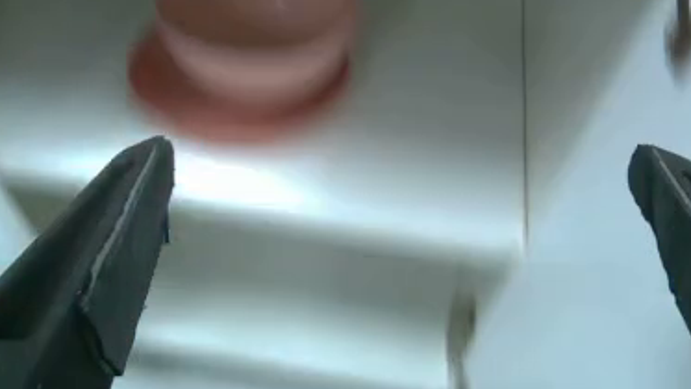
**I want to know how far pixel (452,200) is from the camera. (Unit: cm) Round it. Return JSON.**
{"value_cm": 41}

**Is the camera closer to pixel (243,275) than to pixel (99,56)? Return JSON.**
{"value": false}

**Is the separation between pixel (104,317) and the camera under 20 centimeters? Return JSON.**
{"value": true}

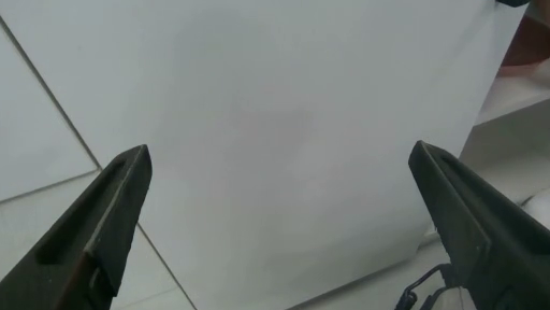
**I want to know how far pixel (315,108) is from the camera. (Unit: cm) Round it. Return JSON.**
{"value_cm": 29}

**Is the camera closer to pixel (207,44) than to pixel (82,228)? Return JSON.**
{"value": false}

**Is the separation between pixel (5,166) and the camera under 10 centimeters? Return JSON.**
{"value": false}

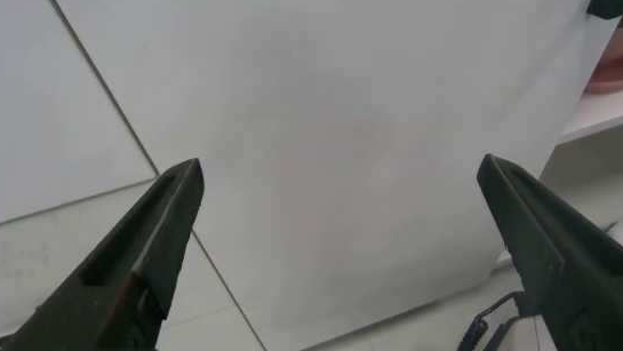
**I want to know how far pixel (191,40) is from the camera. (Unit: cm) Round it. Return JSON.**
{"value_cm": 20}

**Is the camera closer to pixel (298,319) than to pixel (262,238)? Return JSON.**
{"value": false}

**Is the separation between pixel (229,110) and the camera under 54 centimeters? Return JSON.**
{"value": true}

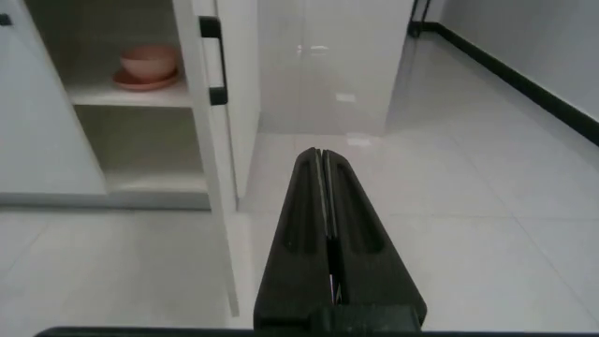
**I want to know how far pixel (498,146) is from the camera. (Unit: cm) Round it. Return JSON.**
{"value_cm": 136}

**Is the camera closer to pixel (517,252) than to pixel (22,305)? Return JSON.**
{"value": false}

**Is the separation between pixel (462,205) and the camera under 200 centimeters? Return JSON.**
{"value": true}

